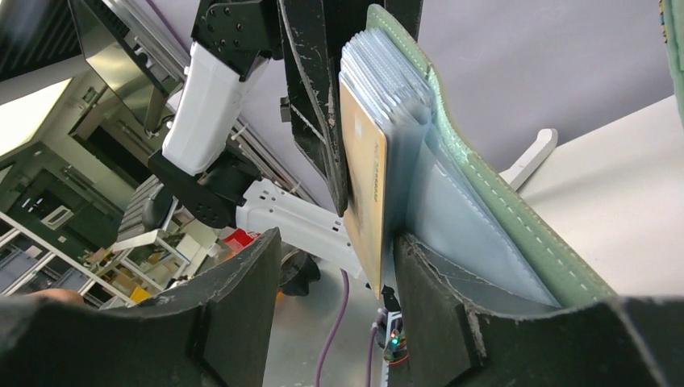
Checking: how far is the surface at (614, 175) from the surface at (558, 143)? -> 16.4 centimetres
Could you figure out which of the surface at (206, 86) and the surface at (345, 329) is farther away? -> the surface at (345, 329)
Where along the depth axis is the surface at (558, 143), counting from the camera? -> 63.7 centimetres
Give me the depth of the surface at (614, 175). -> 48.8 centimetres
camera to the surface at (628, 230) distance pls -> 42.0 centimetres
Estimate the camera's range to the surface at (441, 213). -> 10.7 centimetres
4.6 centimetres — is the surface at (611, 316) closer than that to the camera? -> yep
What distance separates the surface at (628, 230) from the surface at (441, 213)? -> 45.0 centimetres
